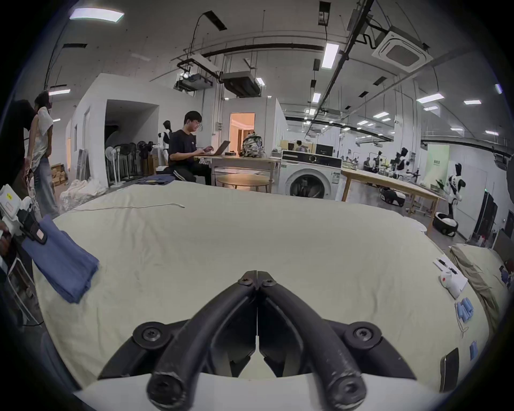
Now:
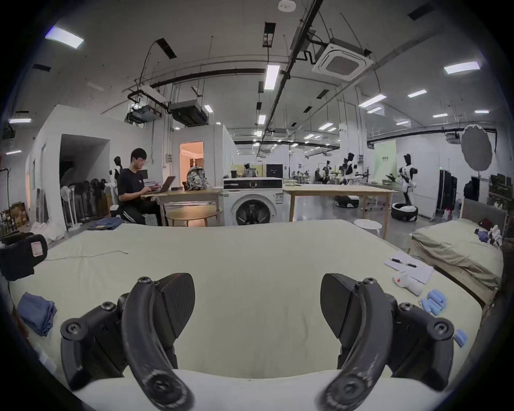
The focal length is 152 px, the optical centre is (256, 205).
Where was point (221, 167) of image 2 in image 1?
[272, 140]
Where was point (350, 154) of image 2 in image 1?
[404, 149]
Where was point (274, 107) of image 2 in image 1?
[330, 86]
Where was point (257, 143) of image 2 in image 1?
[308, 121]
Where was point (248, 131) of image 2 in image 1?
[300, 108]
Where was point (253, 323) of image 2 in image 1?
[329, 293]
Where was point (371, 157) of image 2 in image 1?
[423, 157]
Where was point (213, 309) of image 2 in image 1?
[287, 274]
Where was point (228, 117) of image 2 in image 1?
[281, 91]
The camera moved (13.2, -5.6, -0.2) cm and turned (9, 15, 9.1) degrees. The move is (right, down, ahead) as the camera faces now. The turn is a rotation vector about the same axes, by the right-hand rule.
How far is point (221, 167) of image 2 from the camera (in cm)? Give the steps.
Same point in image 1: (272, 140)
Lens distortion: small
With the camera's turn undone = (272, 140) rotated by (-9, -15, -9.1) degrees = (224, 167)
Disparity in x = 224 - 221 = 3 px, too small to triangulate
Depth by eye: about 626.6 cm
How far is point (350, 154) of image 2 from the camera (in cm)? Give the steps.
Same point in image 1: (404, 149)
Lens distortion: too large to triangulate
Depth by eye: about 365.7 cm
